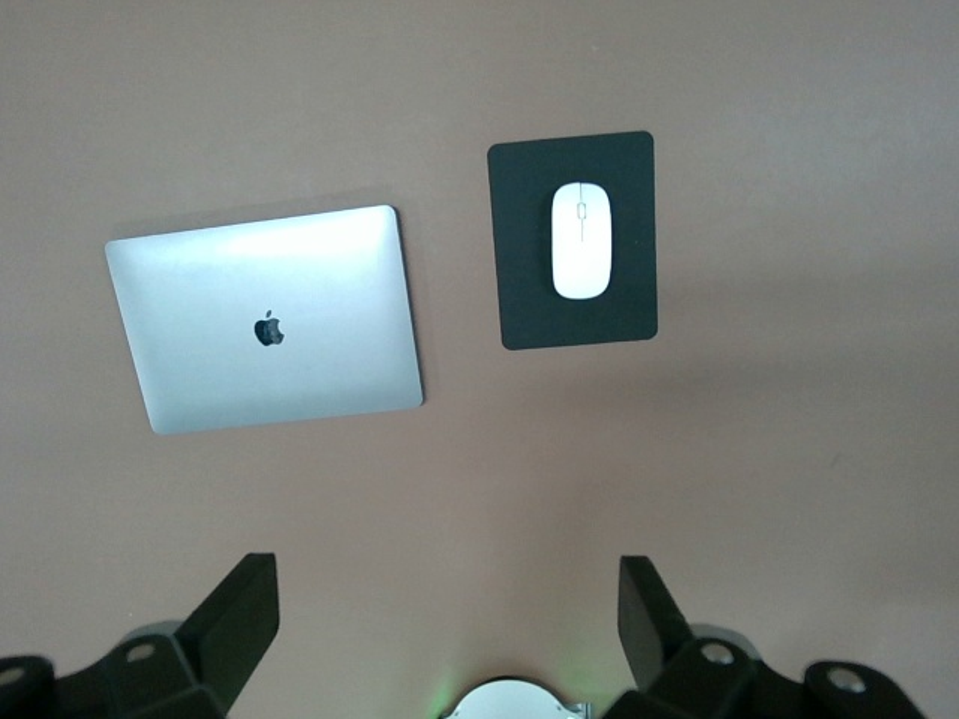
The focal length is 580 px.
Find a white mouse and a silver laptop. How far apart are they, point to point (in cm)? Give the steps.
White mouse: at (580, 202), depth ≈ 56.1 cm
Silver laptop: at (274, 321), depth ≈ 60.7 cm
Offset across the image ≈ 33.1 cm
Depth offset = 60.7 - 56.1 = 4.6 cm
Total distance = sqrt(offset across the image^2 + depth offset^2) = sqrt(33.1^2 + 4.6^2) = 33.4 cm
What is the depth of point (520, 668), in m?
0.71
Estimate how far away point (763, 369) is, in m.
0.62
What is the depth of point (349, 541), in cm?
67.1
